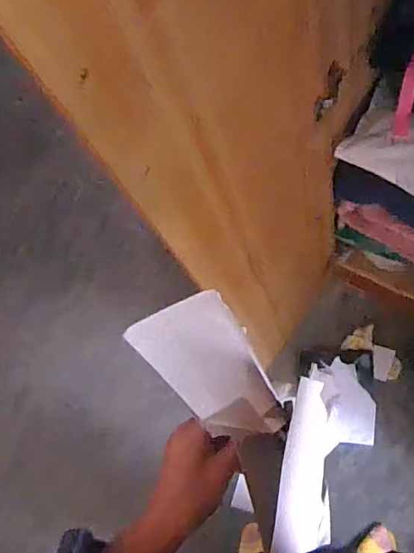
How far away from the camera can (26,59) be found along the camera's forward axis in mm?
382

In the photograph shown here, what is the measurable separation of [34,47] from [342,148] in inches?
25.27

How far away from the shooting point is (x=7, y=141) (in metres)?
0.410

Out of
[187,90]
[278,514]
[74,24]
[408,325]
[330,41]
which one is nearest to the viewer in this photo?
[278,514]

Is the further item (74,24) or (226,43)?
(226,43)

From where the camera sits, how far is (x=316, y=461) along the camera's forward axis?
1.340 feet

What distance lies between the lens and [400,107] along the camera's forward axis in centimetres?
89.7

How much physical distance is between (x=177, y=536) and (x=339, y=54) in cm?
67.6

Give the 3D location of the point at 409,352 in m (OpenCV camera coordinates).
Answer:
(0.524, 0.199, 1.269)

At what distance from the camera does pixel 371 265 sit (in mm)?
1293

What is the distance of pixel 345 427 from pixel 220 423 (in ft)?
3.191

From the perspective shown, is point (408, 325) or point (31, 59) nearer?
point (31, 59)

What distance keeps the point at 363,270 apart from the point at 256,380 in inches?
36.87

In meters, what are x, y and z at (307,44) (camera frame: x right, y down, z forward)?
(0.127, -0.278, 0.655)

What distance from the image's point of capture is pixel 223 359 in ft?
1.434

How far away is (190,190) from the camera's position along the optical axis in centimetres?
61.1

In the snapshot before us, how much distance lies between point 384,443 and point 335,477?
153 mm

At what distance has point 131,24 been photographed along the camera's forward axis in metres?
0.439

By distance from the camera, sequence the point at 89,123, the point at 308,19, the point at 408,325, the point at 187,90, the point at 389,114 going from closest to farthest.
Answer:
the point at 89,123
the point at 187,90
the point at 308,19
the point at 389,114
the point at 408,325

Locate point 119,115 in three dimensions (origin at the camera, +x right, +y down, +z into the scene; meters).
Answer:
(-0.069, -0.132, 0.475)

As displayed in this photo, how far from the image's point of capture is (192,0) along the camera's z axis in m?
0.476

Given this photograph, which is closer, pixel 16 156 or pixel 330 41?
pixel 16 156

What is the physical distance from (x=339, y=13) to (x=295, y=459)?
0.611m
